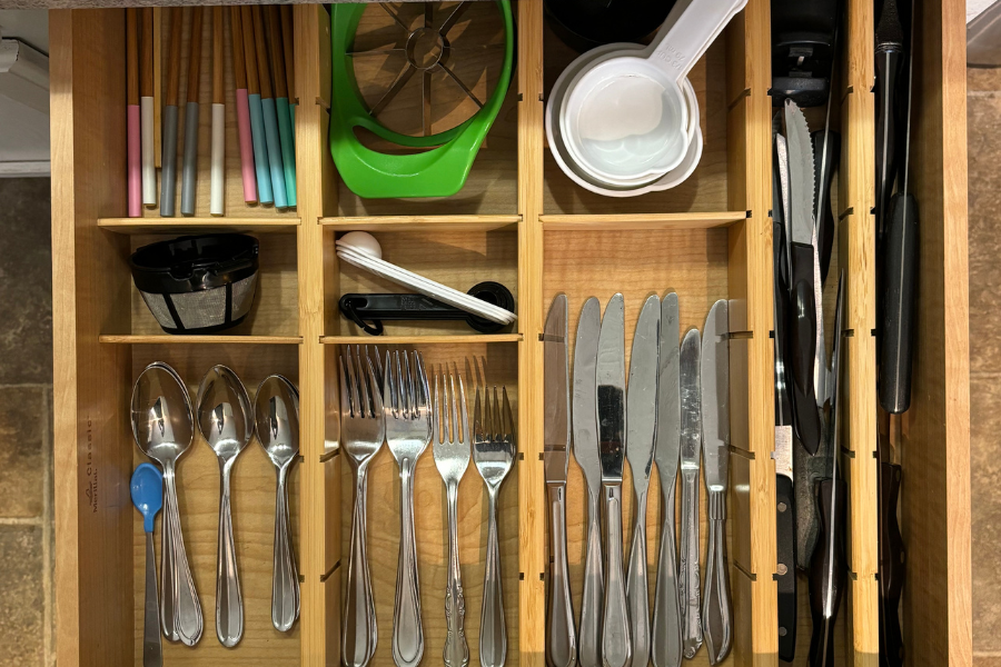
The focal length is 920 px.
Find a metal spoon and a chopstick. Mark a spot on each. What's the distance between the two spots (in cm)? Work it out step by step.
Metal spoon: pixel (166, 448), depth ≈ 59.5 cm
Chopstick: pixel (218, 120), depth ≈ 59.1 cm
Offset in the image plane ≈ 21.5 cm
Depth offset = 59.5 - 59.1 = 0.4 cm
Distance = √(offset in the image plane² + depth offset²) = √(21.5² + 0.4²) = 21.5 cm
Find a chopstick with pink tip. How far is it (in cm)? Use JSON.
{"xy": [132, 113], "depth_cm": 58.9}
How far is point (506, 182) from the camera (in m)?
0.600
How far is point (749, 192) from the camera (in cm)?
55.3
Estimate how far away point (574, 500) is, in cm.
60.0
